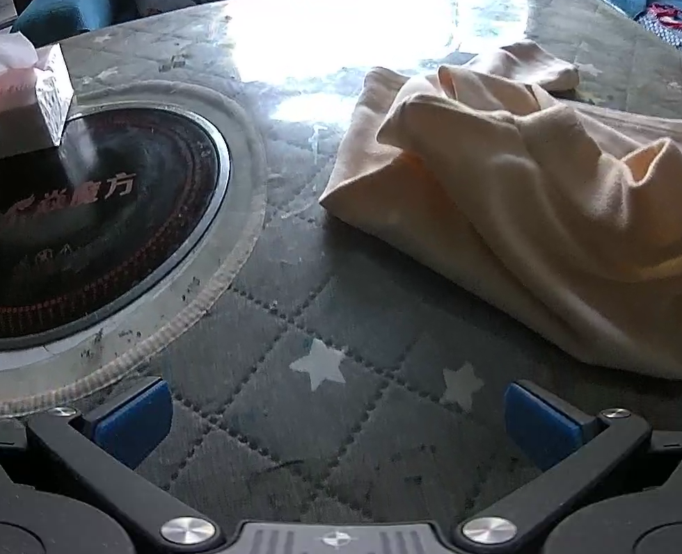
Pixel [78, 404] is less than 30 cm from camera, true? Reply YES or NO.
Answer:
YES
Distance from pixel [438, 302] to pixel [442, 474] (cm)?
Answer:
8.2 cm
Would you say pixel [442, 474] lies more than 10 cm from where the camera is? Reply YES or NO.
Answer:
YES
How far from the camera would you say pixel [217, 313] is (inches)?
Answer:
9.3 in
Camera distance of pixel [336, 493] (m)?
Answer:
0.179 m
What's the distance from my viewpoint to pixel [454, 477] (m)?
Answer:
0.180 m
